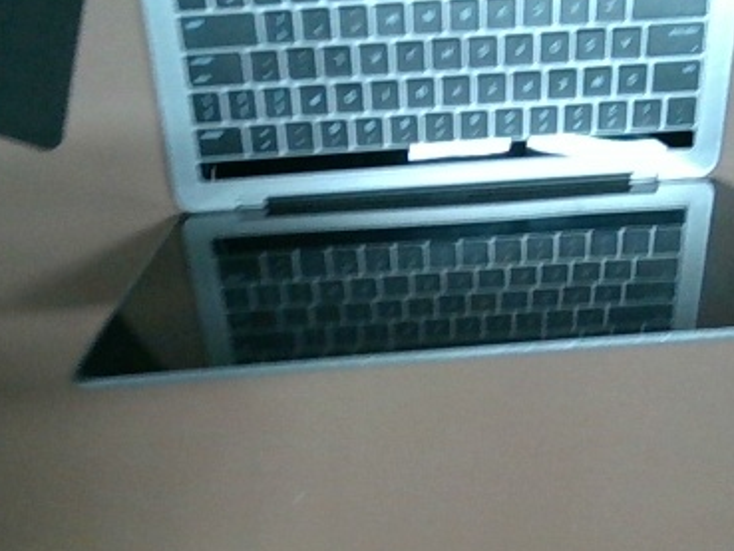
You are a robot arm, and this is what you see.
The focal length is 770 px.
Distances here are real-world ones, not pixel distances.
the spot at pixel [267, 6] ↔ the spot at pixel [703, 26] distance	22.5 cm
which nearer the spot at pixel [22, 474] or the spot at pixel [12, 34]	The spot at pixel [12, 34]
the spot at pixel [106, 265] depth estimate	45.0 cm
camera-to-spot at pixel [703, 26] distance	41.6 cm
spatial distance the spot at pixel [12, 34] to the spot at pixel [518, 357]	33.4 cm
